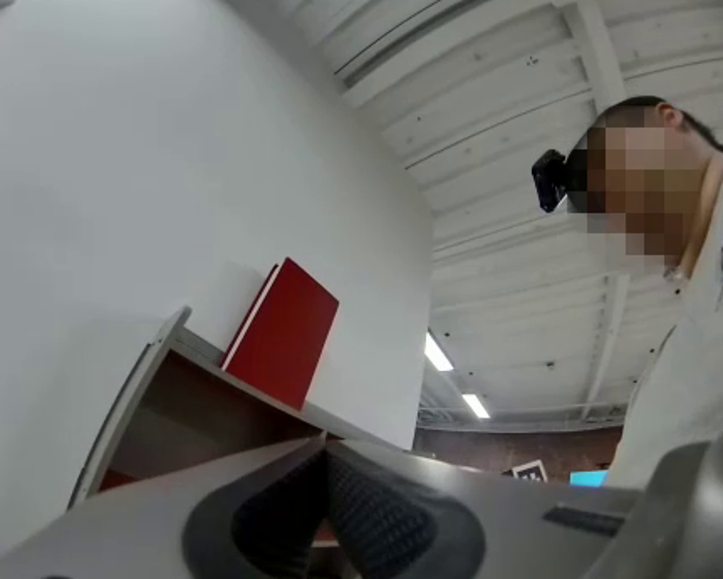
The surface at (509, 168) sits 144.4 cm from the camera.
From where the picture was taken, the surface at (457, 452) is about 451.0 cm away.
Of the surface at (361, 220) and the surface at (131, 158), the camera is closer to the surface at (131, 158).
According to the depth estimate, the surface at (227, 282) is 46.6 cm from the camera.
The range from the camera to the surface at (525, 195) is 154.1 cm.
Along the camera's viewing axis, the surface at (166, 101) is 42.2 cm out.
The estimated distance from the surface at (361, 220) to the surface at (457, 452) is 536.4 cm.
